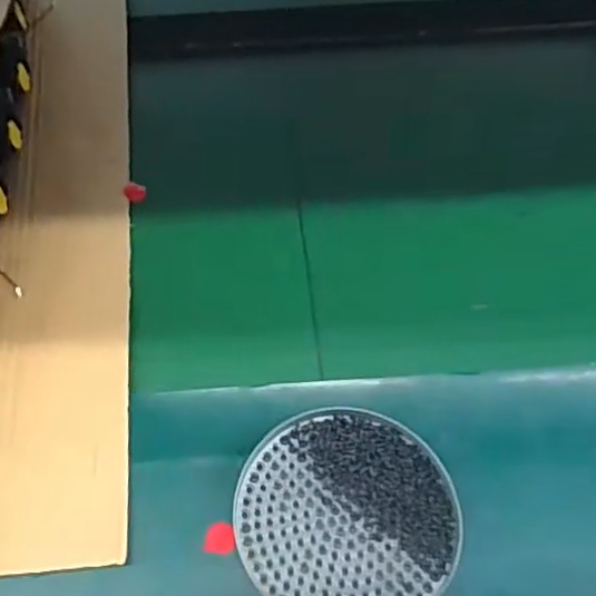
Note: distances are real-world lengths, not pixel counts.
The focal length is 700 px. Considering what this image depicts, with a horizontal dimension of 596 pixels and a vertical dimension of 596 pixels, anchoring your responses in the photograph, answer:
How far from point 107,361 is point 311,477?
0.463 feet

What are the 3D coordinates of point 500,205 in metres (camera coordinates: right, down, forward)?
(0.139, -0.064, 0.506)

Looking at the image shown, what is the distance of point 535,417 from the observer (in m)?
0.417

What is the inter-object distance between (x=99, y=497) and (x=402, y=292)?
0.229m

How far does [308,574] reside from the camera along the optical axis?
0.355m

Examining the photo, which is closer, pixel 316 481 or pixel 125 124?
pixel 316 481

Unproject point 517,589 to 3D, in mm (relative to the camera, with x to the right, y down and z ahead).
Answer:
(115, 154, 376)

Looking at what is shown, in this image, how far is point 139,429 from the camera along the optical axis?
39.4cm

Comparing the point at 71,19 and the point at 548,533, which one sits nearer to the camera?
the point at 548,533

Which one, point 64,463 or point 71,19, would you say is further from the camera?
point 71,19

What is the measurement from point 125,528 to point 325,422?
123 mm

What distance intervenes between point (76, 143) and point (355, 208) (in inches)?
8.31

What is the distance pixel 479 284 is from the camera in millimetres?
474

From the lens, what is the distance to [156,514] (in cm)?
37.5

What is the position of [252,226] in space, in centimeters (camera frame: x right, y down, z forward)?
(-3.2, -4.9, 48.4)

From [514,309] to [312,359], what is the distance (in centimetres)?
13.6

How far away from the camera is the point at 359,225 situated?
485 mm

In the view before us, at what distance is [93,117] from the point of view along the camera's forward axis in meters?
0.524

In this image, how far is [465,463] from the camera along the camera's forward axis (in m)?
0.401

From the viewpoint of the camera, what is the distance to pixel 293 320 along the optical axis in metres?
0.451

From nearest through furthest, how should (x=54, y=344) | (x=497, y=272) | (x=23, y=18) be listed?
(x=54, y=344) → (x=497, y=272) → (x=23, y=18)

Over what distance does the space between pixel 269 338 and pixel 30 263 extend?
16.6 centimetres

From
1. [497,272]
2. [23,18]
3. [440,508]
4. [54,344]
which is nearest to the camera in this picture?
[440,508]
